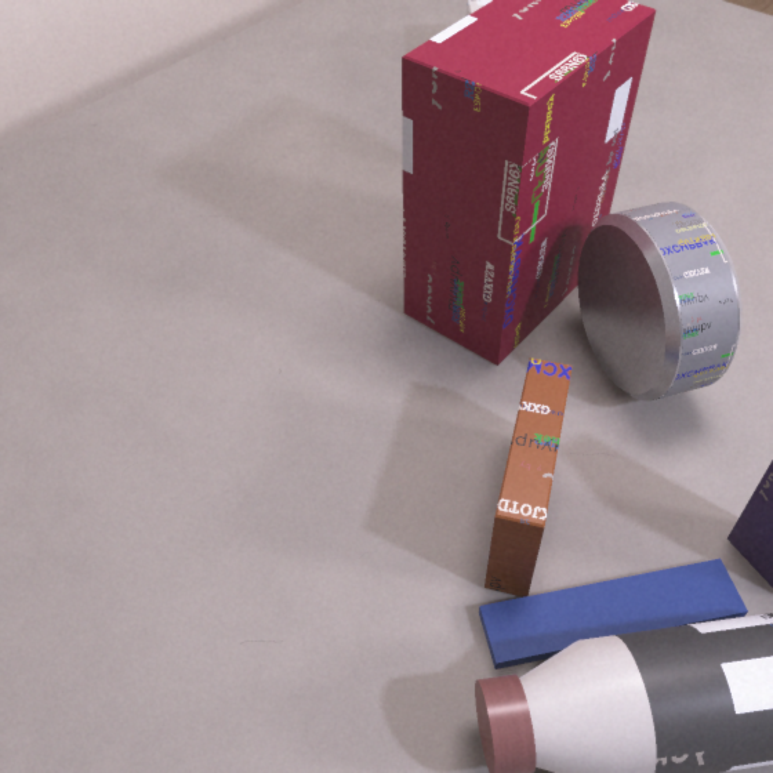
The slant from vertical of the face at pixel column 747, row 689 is 73 deg.
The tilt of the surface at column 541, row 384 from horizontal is 0 deg.
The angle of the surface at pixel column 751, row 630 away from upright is 56 deg.
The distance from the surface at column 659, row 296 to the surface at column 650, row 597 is 0.118 meters.
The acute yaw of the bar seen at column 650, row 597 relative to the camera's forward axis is 80 deg.
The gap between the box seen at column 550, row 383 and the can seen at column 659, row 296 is 0.039 meters.
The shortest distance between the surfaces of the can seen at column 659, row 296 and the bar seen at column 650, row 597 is 0.071 meters.
